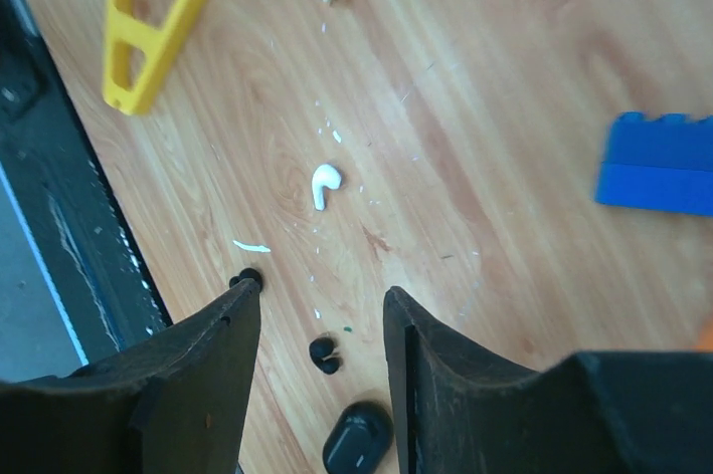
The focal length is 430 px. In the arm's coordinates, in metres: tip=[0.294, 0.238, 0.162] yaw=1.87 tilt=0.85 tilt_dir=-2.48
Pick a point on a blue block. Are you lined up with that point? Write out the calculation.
Blue block: at (684, 180)
Going straight down, the gripper lands at: (412, 246)
Offset right in the picture ≈ 0.129 m
Offset up in the picture ≈ 0.038 m
Picture right, in the arm's axes = (cos(yaw), sin(yaw)) = (cos(1.87), sin(1.87)) = (-0.295, 0.956)
Picture up, in the arm's axes = (-sin(yaw), cos(yaw)) = (-0.956, -0.295)
Move = offset right × picture right + offset up × picture up = 0.129 × (-0.295, 0.956) + 0.038 × (-0.956, -0.295) = (-0.074, 0.112) m
Goal = tip + move = (0.294, 0.238) + (-0.074, 0.112) = (0.220, 0.350) m
Distance to move = √((-0.074)² + 0.112²) = 0.134 m
Lined up (within 0.02 m)? 0.134 ≥ 0.02, so no
